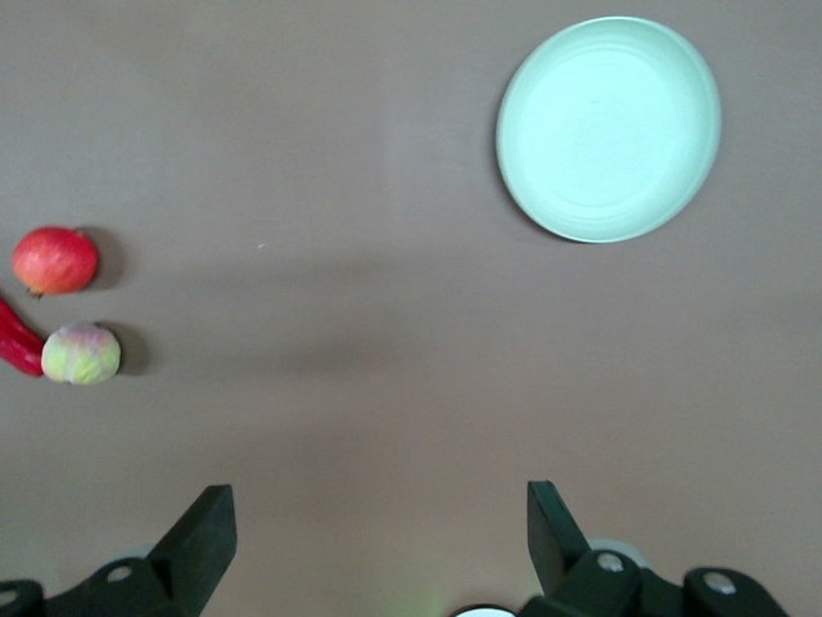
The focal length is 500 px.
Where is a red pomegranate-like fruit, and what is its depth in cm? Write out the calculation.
Pixel: (54, 261)
Edge pixels: (55, 226), (55, 293)
Size in pixels = 293 − 226 = 67 px
Actual size ≈ 7.4 cm
Depth = focal length × actual size ÷ size in pixels = 500 × 7.4 ÷ 67 = 55.2 cm
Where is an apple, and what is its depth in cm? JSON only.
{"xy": [81, 355], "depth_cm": 55.5}
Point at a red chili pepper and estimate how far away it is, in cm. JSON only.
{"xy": [17, 341], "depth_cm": 59.4}
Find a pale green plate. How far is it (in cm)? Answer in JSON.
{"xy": [609, 129], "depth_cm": 53.1}
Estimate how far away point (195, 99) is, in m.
0.547
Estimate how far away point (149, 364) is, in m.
0.622
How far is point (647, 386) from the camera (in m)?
0.598
